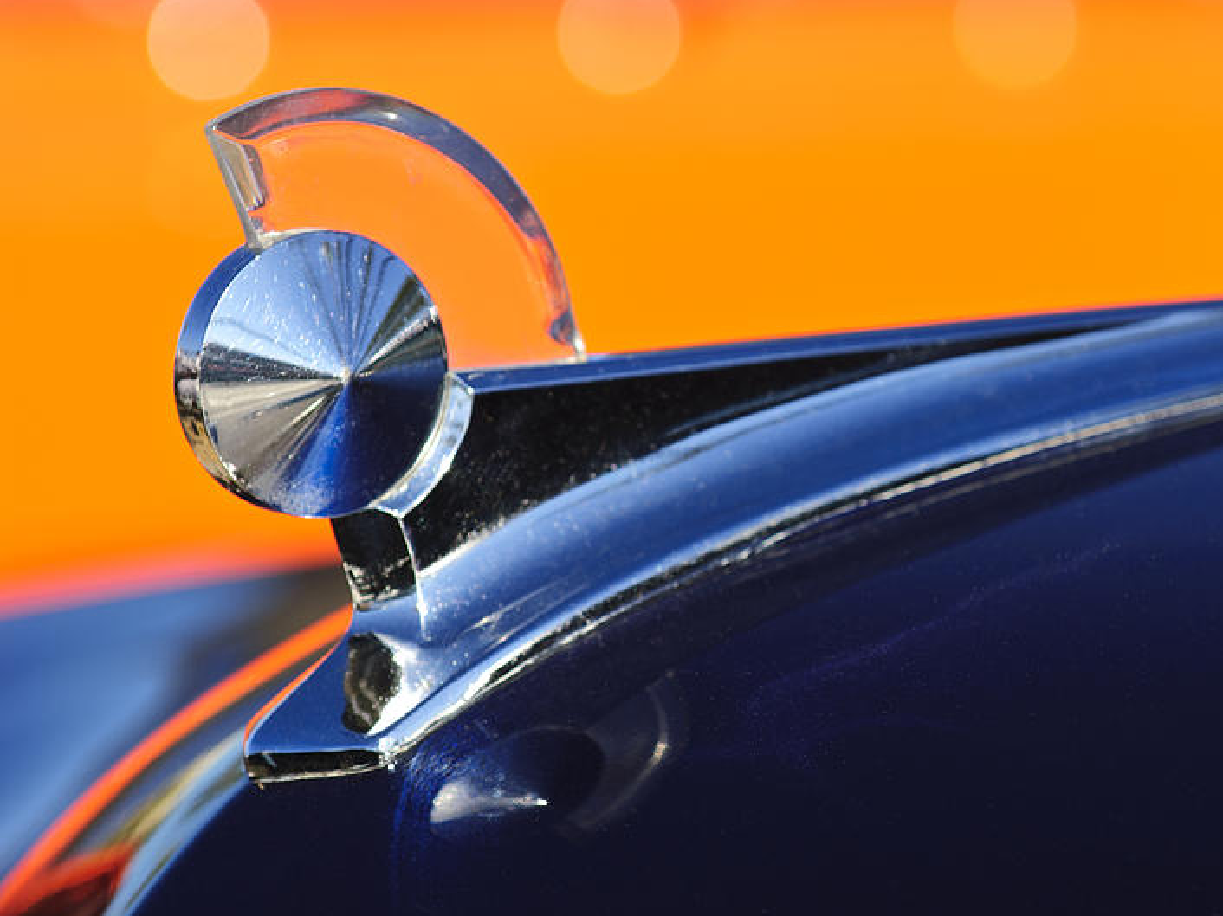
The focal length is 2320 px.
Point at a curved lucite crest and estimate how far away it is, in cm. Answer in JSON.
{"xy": [404, 210], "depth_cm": 45.8}
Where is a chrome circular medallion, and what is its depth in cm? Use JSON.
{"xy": [312, 373], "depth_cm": 41.9}
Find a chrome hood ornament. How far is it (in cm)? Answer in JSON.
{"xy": [622, 433], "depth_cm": 49.5}
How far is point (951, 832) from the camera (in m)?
0.383
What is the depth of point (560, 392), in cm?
47.9
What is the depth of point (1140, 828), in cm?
37.8
